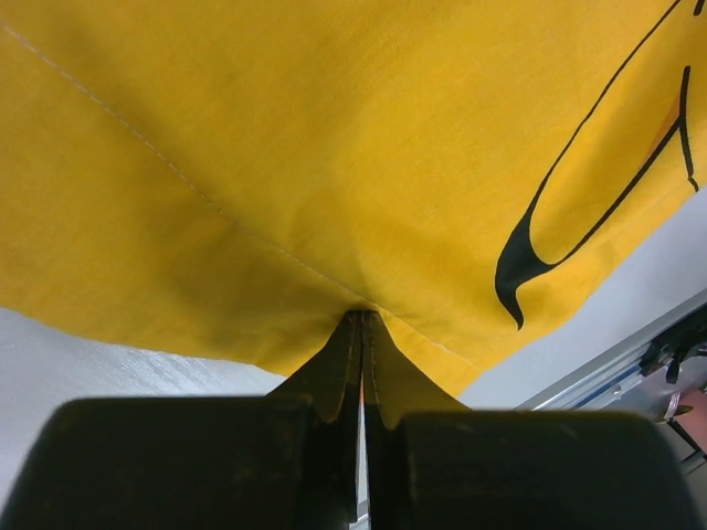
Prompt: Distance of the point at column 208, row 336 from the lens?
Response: Roughly 4.9 inches from the viewpoint.

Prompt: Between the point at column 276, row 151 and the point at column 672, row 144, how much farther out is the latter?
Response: By about 2.5 inches.

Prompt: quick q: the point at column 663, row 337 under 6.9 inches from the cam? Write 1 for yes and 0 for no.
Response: 0

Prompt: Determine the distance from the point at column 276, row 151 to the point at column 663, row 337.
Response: About 16.3 inches, straight-line.

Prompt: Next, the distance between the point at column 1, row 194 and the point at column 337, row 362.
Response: Approximately 2.8 inches.

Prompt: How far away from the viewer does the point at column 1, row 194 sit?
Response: Roughly 3.0 inches from the viewpoint.

